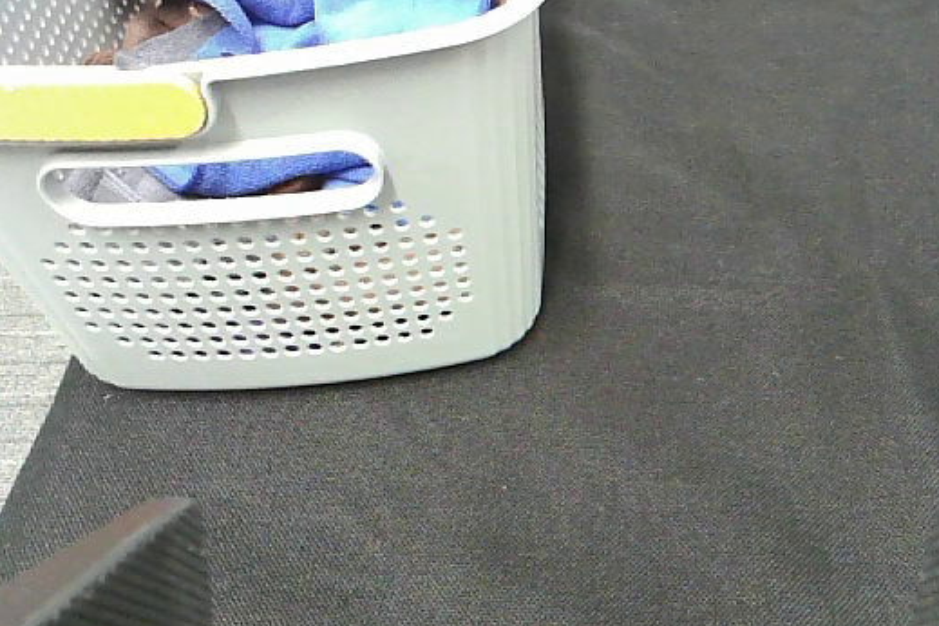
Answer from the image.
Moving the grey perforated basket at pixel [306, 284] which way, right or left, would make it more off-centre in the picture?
left

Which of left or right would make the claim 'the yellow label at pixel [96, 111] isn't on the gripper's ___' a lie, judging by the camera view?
left

